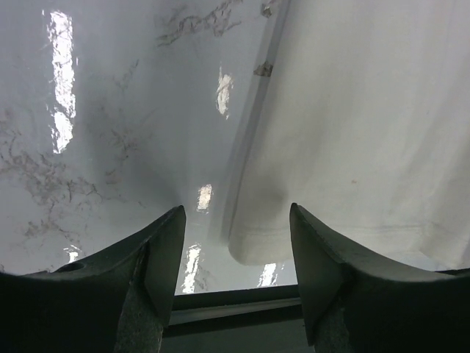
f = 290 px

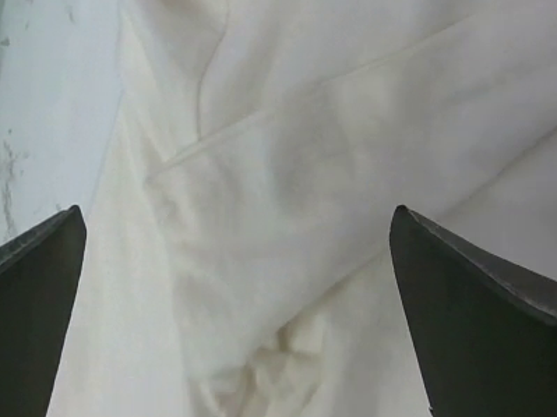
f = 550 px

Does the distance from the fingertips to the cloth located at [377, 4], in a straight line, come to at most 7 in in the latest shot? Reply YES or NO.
YES
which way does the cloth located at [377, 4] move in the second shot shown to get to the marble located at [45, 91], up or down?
down
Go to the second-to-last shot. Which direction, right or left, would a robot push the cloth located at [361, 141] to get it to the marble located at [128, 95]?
left
